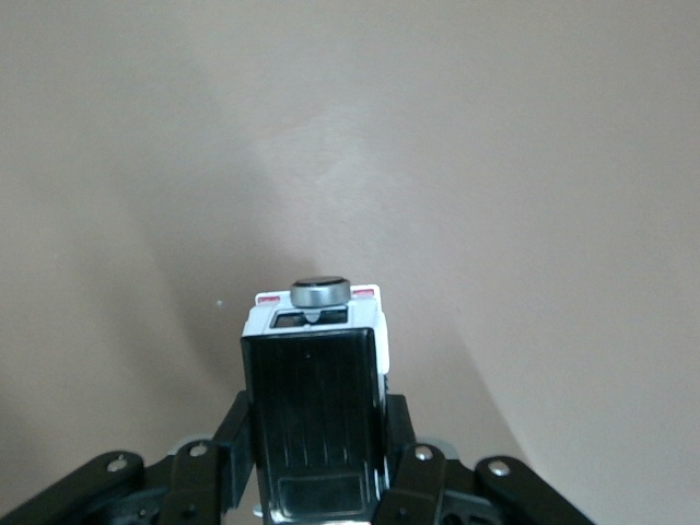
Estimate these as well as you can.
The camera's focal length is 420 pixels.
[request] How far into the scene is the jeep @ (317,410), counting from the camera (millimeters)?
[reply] 138 mm.
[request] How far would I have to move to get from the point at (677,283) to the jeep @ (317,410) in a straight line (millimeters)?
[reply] 281 mm.
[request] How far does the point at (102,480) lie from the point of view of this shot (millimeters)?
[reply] 102 mm.
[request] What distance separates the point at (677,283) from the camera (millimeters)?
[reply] 288 mm.
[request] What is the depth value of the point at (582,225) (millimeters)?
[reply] 277 mm.
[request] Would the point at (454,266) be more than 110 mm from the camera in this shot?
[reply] Yes.
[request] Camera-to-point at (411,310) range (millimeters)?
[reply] 266 mm.
